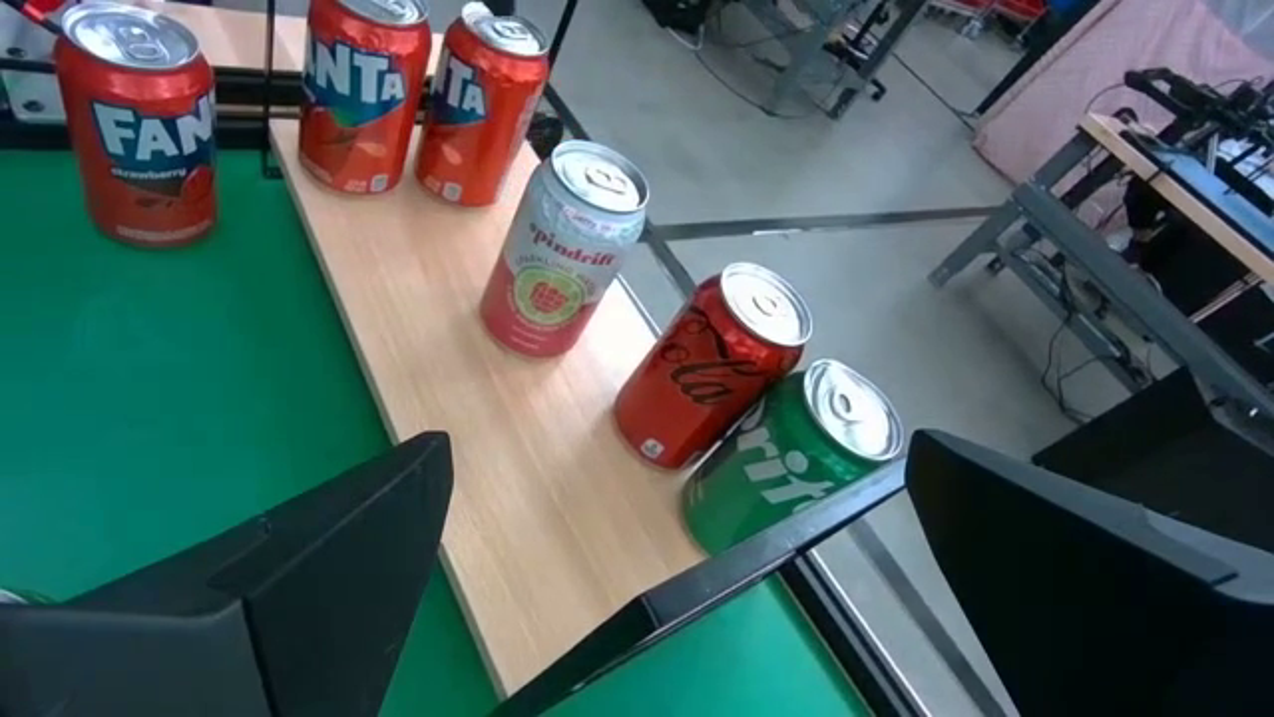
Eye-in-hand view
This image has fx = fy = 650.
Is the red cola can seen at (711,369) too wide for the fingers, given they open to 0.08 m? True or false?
False
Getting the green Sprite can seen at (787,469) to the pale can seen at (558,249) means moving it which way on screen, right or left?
Left
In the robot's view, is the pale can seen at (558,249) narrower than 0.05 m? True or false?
False
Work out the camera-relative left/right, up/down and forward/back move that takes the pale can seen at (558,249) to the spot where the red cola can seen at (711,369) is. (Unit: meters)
Right: 0.078 m, then down: 0.061 m, then back: 0.006 m
